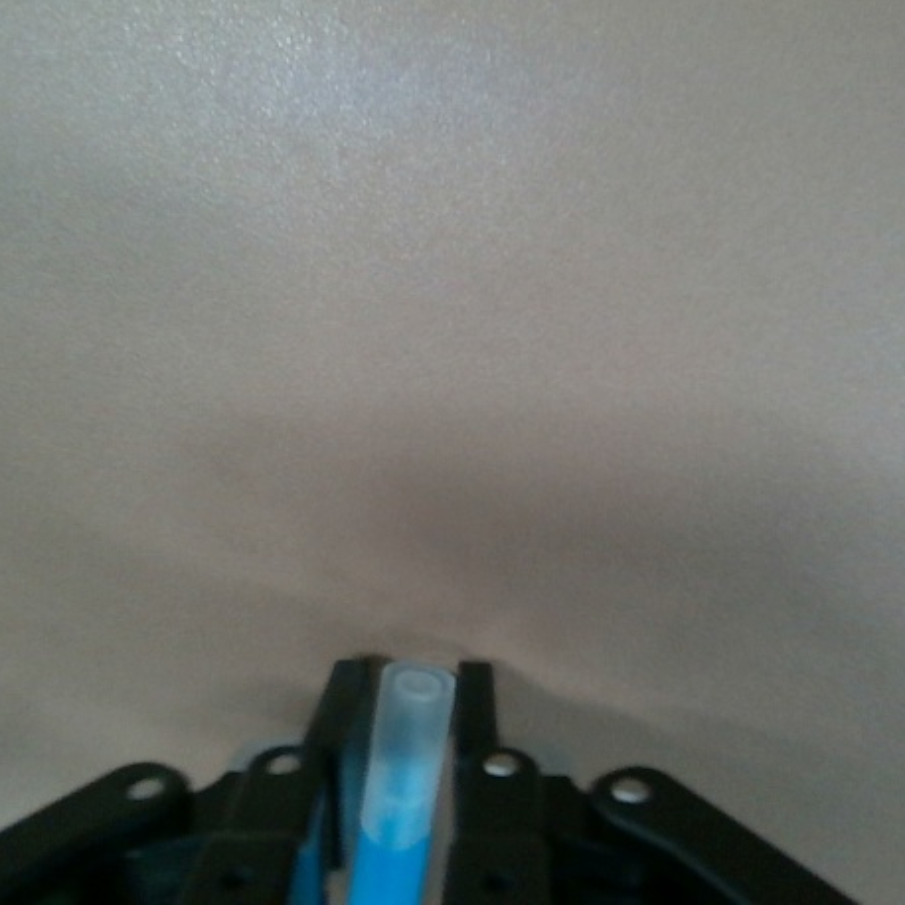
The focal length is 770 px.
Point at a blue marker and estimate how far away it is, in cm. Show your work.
Position in the image: (417, 696)
Edge pixels: (366, 781), (435, 792)
Apparent size = sqrt((435 - 366)^2 + (792 - 781)^2) = 70 px
True size: about 1.3 cm
Depth = focal length * true size / apparent size = 770 * 1.3 / 70 = 14.3 cm
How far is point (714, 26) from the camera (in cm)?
13.8
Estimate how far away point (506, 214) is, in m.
0.145
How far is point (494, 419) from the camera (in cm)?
15.2
